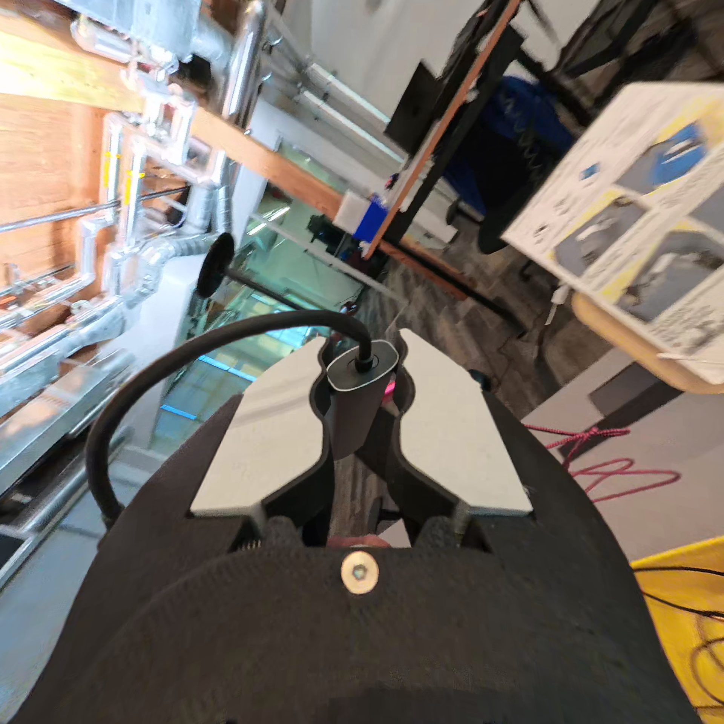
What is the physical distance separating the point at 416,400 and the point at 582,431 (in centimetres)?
82.0

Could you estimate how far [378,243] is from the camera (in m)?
1.755

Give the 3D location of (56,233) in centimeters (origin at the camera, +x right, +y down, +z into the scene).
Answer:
(-263.4, -110.3, 261.8)

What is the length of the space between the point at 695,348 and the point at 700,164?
0.247 metres

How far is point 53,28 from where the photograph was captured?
5.150ft

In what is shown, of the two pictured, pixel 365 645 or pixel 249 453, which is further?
pixel 249 453

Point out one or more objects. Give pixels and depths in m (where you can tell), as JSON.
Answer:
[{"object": "pink cable", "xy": [611, 470]}, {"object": "yellow mat", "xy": [680, 615], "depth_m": 0.463}, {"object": "white printed box", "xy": [626, 203], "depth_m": 0.465}, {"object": "grey table", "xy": [642, 521], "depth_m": 0.553}, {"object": "dark grey USB hub", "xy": [354, 415], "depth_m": 0.125}]

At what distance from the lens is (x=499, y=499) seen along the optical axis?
6.4 cm

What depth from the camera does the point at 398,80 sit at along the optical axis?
3.482 meters

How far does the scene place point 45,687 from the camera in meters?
0.041

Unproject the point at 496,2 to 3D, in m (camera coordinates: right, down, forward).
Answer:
(0.531, -1.425, 1.204)

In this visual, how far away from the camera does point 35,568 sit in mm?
3418

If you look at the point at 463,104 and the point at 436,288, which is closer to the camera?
the point at 463,104

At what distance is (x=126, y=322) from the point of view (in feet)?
9.945

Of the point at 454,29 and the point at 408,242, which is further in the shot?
the point at 454,29

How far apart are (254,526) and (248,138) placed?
2943 mm

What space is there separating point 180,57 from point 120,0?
0.522m

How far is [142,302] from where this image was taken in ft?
10.143
